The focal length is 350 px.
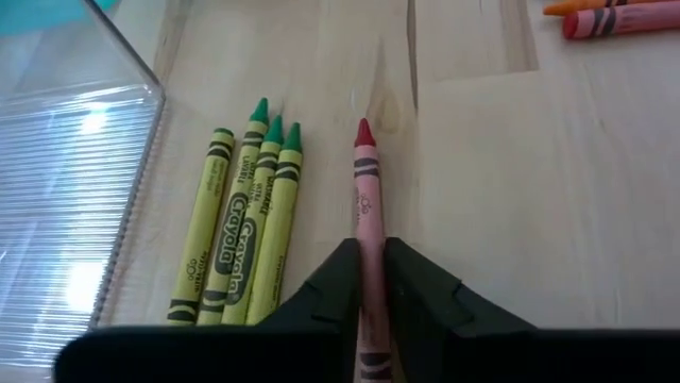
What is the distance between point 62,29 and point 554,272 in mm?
283

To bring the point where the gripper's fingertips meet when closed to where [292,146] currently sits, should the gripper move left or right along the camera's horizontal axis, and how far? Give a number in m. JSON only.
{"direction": "left", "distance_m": 0.029}

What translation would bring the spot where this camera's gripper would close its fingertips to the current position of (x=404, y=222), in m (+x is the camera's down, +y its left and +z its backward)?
(-0.010, -0.010, -0.005)

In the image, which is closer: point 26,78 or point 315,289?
point 315,289

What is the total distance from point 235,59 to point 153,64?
4.8cm

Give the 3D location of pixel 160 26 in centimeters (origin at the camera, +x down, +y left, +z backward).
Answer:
(-9.1, 9.9, -18.5)

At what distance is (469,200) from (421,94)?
1.81 inches

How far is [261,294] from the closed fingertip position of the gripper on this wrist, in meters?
0.038

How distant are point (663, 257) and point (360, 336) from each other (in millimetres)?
86

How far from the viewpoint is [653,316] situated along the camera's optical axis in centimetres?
8.9

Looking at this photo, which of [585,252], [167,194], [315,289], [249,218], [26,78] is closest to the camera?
[315,289]

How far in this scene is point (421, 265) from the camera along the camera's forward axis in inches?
3.36

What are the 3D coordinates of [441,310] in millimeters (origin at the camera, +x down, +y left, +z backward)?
(22, -19, -65)

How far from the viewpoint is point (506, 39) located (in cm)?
13.1

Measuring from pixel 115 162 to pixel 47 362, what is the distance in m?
0.082

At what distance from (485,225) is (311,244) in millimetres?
57

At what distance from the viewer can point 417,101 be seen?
130 millimetres

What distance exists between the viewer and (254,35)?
0.541ft

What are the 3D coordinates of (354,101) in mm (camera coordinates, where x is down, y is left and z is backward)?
(-37, -5, -137)

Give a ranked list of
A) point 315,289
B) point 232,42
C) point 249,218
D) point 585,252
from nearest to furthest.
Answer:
point 315,289
point 585,252
point 249,218
point 232,42

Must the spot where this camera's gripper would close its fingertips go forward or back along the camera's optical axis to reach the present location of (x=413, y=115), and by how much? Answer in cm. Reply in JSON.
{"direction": "forward", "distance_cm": 1.9}

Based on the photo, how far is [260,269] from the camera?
0.113 m

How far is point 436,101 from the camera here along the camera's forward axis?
0.128m

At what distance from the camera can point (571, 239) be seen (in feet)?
0.330

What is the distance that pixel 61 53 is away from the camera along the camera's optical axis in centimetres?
19.7

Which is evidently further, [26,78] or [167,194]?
[26,78]
